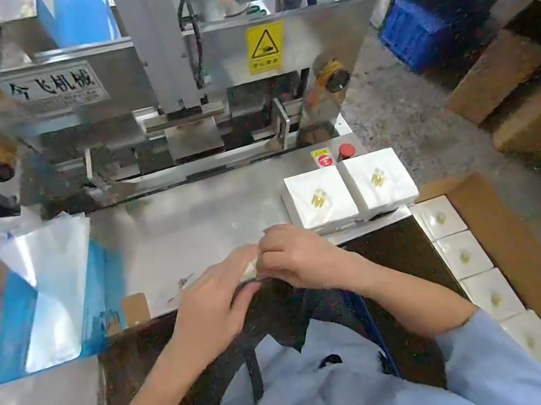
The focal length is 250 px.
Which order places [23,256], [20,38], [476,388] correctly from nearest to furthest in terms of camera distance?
[476,388]
[23,256]
[20,38]

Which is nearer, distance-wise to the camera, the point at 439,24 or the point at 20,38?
the point at 20,38

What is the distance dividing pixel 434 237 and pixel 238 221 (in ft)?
1.900

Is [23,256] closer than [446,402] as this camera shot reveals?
No

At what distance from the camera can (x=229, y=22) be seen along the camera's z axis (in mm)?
580

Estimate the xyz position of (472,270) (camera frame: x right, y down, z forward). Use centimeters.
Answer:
(57.3, 19.2, 72.3)

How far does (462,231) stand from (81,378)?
41.36 inches

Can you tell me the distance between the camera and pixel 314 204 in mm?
492

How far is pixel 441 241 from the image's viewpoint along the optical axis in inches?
29.36

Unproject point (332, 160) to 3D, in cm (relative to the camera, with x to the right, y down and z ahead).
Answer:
(15.5, -10.7, 63.7)

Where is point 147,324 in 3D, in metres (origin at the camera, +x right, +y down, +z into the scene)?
(-0.223, 0.222, 0.459)

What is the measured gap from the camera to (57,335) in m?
0.432

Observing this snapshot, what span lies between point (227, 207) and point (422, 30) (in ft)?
6.937

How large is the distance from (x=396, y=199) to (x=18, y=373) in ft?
2.322

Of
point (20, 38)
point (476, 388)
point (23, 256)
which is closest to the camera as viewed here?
point (476, 388)

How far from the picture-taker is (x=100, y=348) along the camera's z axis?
41.4 centimetres

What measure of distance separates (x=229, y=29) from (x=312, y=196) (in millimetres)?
433

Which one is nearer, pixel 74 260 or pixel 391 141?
pixel 74 260

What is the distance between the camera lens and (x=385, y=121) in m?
1.709

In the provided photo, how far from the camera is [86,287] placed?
42.2 cm

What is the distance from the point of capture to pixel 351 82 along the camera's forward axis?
174.3 cm

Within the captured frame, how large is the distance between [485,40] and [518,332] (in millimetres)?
1706

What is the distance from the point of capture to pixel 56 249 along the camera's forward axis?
1.406ft
